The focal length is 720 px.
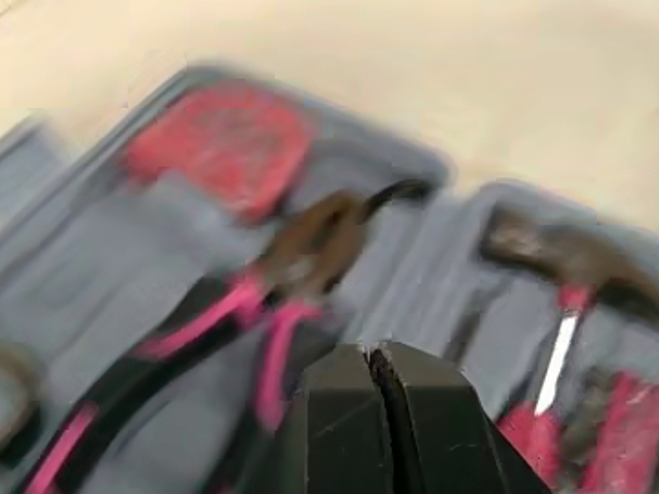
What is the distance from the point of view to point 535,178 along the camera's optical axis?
31.1cm

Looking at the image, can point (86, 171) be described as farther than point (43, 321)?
Yes

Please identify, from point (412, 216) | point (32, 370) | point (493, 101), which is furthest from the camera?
point (493, 101)

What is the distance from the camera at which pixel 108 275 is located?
23.6 cm

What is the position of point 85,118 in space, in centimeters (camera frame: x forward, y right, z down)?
(30.1, -10.1, -5.3)

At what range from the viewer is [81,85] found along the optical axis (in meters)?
0.316

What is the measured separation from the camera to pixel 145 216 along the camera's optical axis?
0.827 feet

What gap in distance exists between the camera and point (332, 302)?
0.235 meters

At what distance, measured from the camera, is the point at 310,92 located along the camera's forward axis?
1.084 ft

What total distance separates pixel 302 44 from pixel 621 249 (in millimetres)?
179

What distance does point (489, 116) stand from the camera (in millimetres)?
337

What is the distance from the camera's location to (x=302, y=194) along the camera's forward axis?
0.276 meters

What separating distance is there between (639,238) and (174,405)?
0.595 feet

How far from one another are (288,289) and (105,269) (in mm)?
61

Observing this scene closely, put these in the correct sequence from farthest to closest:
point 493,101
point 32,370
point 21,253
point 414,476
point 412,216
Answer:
point 493,101 → point 412,216 → point 21,253 → point 32,370 → point 414,476

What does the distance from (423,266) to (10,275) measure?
5.37 inches

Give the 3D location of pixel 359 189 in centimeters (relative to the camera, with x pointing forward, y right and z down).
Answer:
(28.0, 1.2, -2.2)

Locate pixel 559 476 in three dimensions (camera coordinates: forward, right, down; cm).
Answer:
(20.6, 6.7, 6.7)

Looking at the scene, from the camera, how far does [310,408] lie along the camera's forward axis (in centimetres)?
7.1

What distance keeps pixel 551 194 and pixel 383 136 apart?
2.72 inches

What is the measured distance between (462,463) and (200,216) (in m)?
0.200

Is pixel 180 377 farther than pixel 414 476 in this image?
Yes

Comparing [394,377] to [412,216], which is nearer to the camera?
[394,377]
